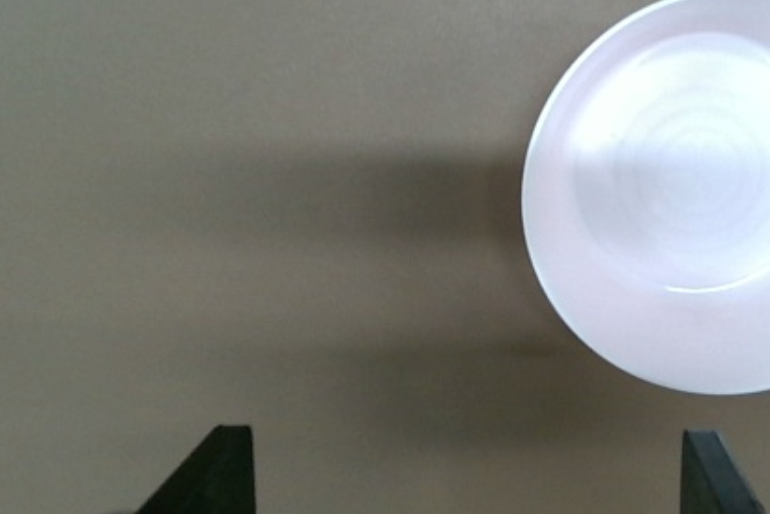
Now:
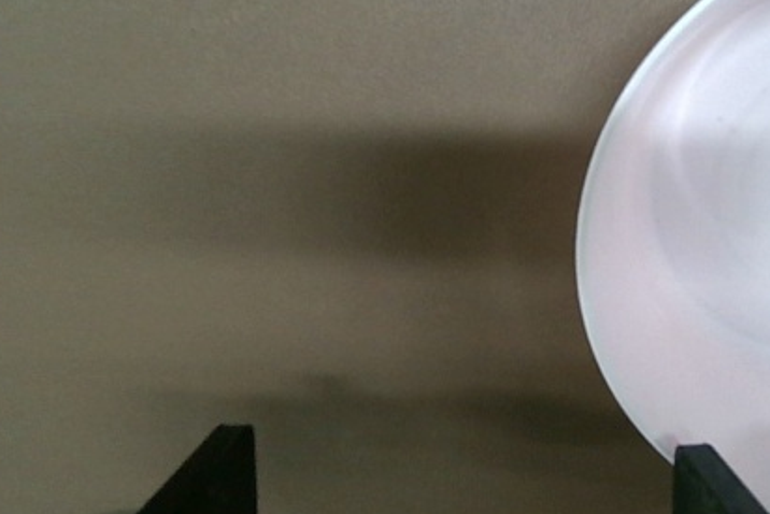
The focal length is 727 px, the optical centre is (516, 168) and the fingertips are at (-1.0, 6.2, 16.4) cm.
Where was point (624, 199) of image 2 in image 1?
[552, 190]
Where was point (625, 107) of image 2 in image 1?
[544, 125]
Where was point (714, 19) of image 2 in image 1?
[603, 65]
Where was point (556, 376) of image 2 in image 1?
[497, 323]
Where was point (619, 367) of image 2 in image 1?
[573, 311]
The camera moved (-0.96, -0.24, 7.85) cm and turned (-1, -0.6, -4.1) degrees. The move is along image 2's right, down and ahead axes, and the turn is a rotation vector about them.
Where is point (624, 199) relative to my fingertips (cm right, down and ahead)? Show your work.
Same point in image 1: (552, 190)
Lens distortion: small
With the camera's turn undone = (552, 190) rotated by (1, 0.6, 4.1) degrees = (558, 180)
Parallax in x = 558 - 624 = -66 px
Pixels from centre = 558 - 516 = 42 px
Depth = (focal length * move right - pixels from centre * move ahead) / parallax = (727 * (-0.96) - 42 * 7.85) / (-66) = (-697.92 - 329.7) / (-66) = -1027.62 / (-66) = 15.6 cm
Right of the camera = (x - centre x) * depth / focal length = (624 - 516) * 15.6 / 727 = 2.3 cm
Down from the camera = (y - centre y) * depth / focal length = (199 - 168) * 15.6 / 727 = 0.7 cm
From the fingertips = (right, down, depth) - fingertips = (2.3, 0.7, 15.6) - (-1.0, 6.2, 16.4) = (3.3, -5.5, -0.8) cm
Between the fingers? no
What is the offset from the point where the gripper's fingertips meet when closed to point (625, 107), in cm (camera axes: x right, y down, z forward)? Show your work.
Same point in image 1: (544, 125)
Lens distortion: small
With the camera's turn undone = (544, 125) rotated by (1, 0.6, 4.1) degrees = (555, 115)
Parallax in x = 555 - 625 = -70 px
Pixels from centre = 555 - 516 = 39 px
Depth = (focal length * move right - pixels from centre * move ahead) / parallax = (727 * (-0.96) - 39 * 7.85) / (-70) = (-697.92 - 306.15) / (-70) = -1004.07 / (-70) = 14.3 cm
Right of the camera = (x - centre x) * depth / focal length = (625 - 516) * 14.3 / 727 = 2.1 cm
Down from the camera = (y - centre y) * depth / focal length = (107 - 168) * 14.3 / 727 = -1.2 cm
From the fingertips = (right, down, depth) - fingertips = (2.1, -1.2, 14.3) - (-1.0, 6.2, 16.4) = (3.1, -7.4, -2.1) cm
Between the fingers? no
